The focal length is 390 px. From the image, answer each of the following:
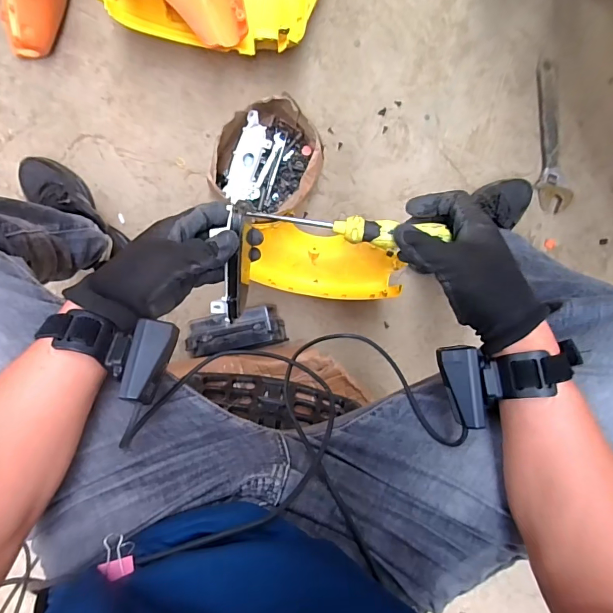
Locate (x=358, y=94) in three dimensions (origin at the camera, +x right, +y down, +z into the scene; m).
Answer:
(0.102, -0.417, 0.775)

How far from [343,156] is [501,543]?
0.67 meters

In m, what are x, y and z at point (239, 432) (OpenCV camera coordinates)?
(-0.069, 0.131, 0.407)

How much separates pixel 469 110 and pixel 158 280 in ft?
2.48

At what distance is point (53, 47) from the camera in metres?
0.72

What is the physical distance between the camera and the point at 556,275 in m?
0.47

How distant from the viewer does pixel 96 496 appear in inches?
12.72

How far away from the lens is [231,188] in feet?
2.40

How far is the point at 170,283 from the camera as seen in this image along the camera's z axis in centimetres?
34.0

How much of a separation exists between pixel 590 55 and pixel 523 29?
0.15m

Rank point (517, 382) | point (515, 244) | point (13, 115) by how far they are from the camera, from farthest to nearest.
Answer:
1. point (13, 115)
2. point (515, 244)
3. point (517, 382)

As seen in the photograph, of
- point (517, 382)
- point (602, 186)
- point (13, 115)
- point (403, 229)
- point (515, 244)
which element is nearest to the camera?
point (517, 382)

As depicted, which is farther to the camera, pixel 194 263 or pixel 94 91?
pixel 94 91

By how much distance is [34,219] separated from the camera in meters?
0.51

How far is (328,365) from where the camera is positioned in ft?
2.01

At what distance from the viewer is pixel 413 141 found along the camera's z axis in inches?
31.22

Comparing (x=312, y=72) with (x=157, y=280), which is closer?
(x=157, y=280)

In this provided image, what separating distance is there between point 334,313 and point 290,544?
1.780 feet

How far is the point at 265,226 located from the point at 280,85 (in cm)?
28.9

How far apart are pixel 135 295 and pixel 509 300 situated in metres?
0.30

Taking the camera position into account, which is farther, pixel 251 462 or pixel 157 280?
pixel 251 462

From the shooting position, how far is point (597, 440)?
295mm

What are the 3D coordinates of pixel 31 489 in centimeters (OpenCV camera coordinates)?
(-19.0, 12.7, 27.1)
